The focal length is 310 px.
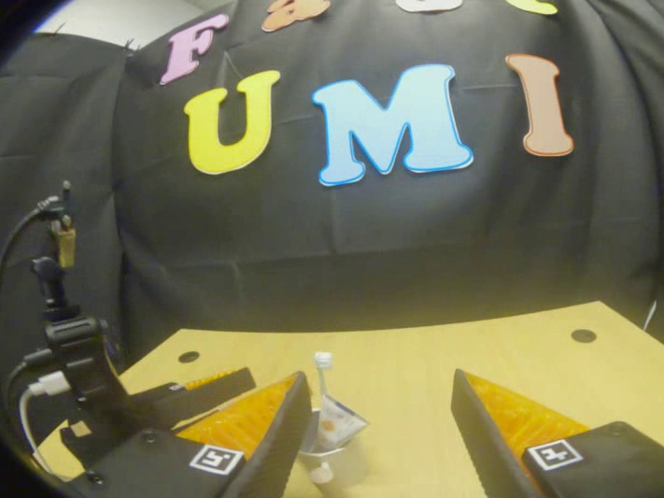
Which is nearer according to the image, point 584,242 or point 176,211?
point 584,242

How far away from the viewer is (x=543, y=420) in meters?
0.07

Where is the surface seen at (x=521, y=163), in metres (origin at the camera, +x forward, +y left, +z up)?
(0.541, -0.390, 0.219)

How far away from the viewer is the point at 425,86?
22.52 inches

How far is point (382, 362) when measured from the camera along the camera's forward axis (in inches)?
20.69

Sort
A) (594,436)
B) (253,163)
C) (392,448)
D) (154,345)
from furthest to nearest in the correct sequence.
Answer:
1. (154,345)
2. (253,163)
3. (392,448)
4. (594,436)

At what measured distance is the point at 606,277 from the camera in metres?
0.52

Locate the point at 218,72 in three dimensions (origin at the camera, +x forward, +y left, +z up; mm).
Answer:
(720, 352, 594)

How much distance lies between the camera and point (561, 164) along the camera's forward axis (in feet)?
1.69

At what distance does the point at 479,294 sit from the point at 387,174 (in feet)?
1.20

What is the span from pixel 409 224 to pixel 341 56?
505mm

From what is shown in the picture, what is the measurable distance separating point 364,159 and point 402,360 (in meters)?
0.48

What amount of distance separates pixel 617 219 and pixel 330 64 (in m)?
0.81

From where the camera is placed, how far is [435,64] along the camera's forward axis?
55.6 centimetres

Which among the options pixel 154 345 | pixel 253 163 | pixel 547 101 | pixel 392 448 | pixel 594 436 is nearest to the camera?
pixel 594 436

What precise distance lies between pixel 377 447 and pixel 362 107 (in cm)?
71.5

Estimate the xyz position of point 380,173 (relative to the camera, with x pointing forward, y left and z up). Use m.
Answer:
(0.640, -0.100, 0.187)

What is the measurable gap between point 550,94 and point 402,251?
55.6cm

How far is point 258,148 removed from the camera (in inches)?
28.19

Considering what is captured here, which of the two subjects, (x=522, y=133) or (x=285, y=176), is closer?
(x=522, y=133)

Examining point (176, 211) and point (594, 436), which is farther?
point (176, 211)

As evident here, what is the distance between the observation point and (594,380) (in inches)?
11.65

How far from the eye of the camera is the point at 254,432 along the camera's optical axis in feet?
0.29
